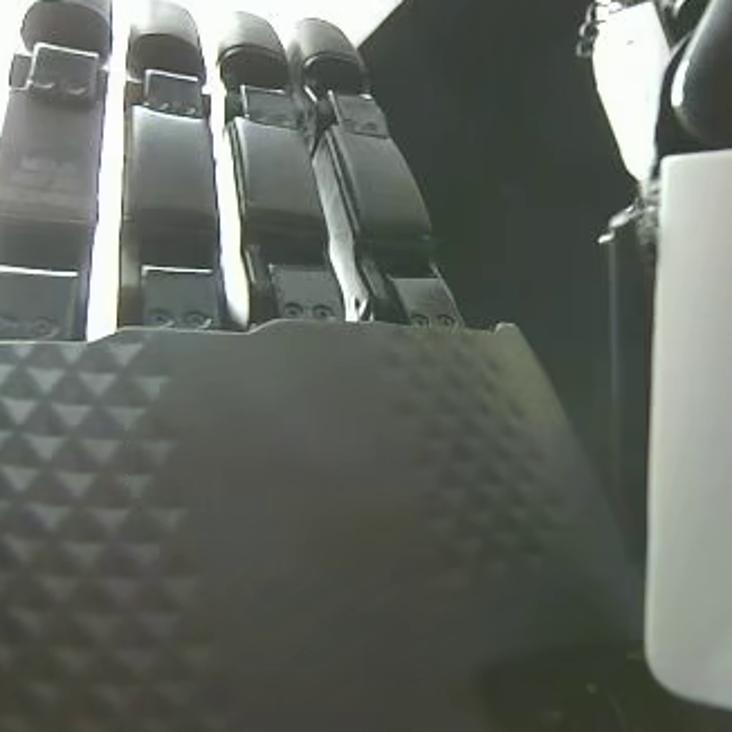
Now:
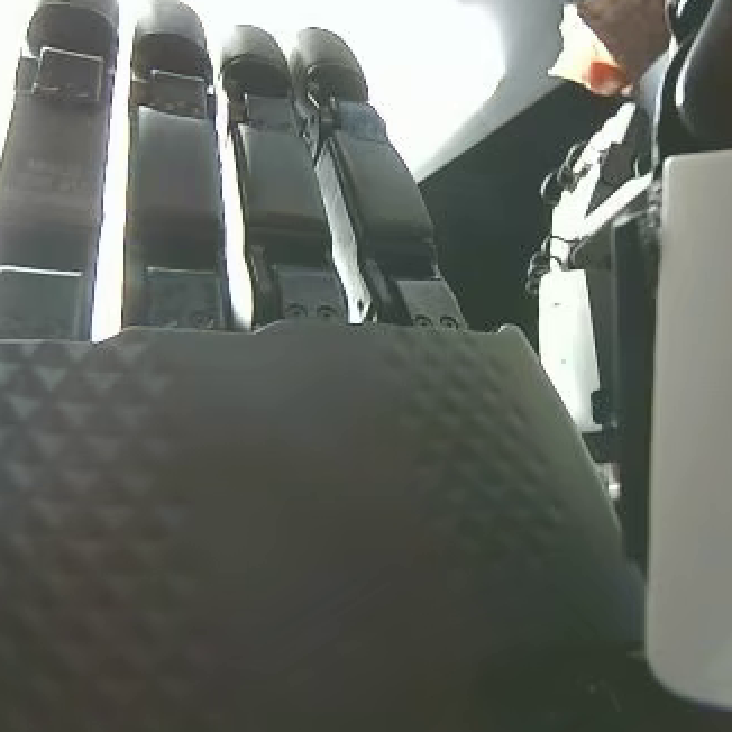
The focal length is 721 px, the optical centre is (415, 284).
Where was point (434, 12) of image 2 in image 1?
out of view
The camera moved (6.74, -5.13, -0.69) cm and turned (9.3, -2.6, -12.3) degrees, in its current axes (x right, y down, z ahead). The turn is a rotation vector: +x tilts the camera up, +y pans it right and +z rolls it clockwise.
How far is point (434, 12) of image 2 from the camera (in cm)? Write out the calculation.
In image 1: out of view, so can't triangulate
Depth ≈ 54.4 cm
